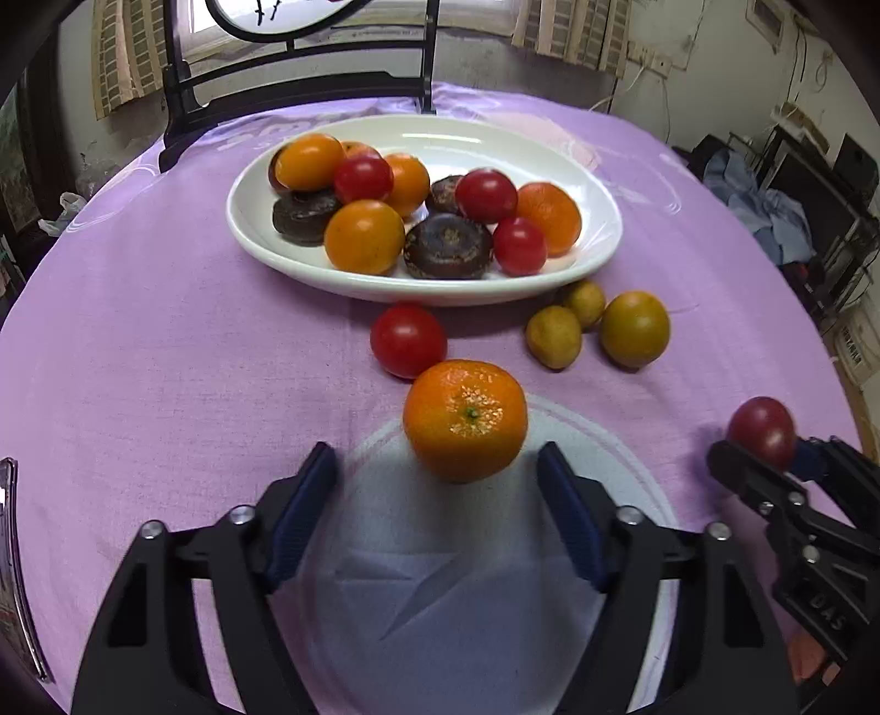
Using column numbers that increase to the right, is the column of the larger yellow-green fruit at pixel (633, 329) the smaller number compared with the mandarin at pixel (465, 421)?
no
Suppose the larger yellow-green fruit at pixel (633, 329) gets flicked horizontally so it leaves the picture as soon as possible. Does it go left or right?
right
